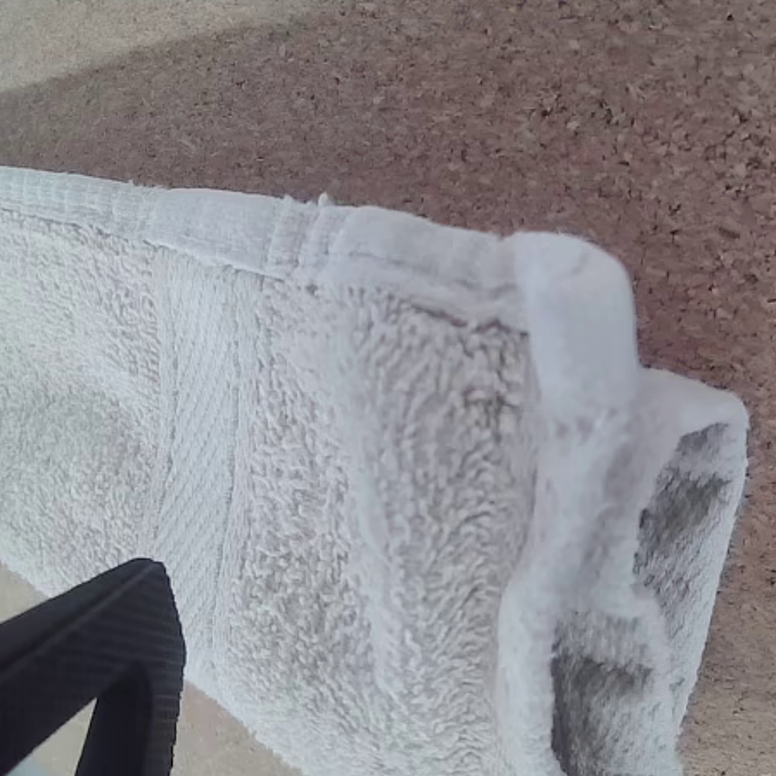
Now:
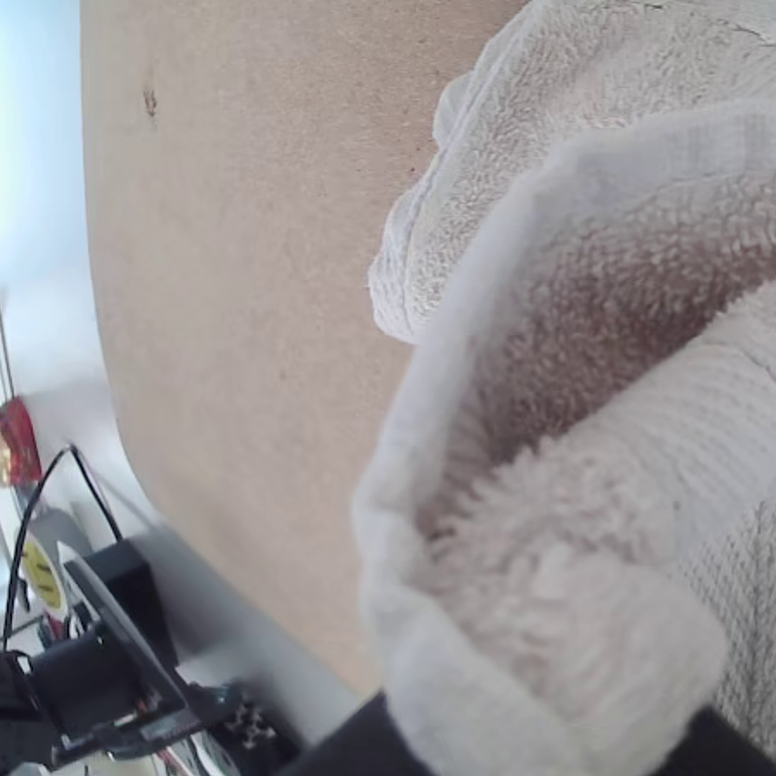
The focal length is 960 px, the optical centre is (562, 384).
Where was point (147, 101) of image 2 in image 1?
out of view
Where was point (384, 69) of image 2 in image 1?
out of view
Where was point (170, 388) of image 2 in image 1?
out of view
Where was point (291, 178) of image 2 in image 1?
out of view
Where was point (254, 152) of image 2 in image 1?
out of view
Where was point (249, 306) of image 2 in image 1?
out of view
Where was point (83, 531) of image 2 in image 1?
out of view
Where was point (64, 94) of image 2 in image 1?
out of view
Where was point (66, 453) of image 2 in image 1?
out of view
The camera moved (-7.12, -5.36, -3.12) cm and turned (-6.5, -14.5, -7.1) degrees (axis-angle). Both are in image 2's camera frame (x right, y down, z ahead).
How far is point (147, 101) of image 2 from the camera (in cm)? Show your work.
In image 1: out of view, so can't triangulate
Depth by eye ≈ 39.1 cm
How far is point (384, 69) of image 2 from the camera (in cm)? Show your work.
In image 1: out of view, so can't triangulate
Depth by eye ≈ 26.2 cm
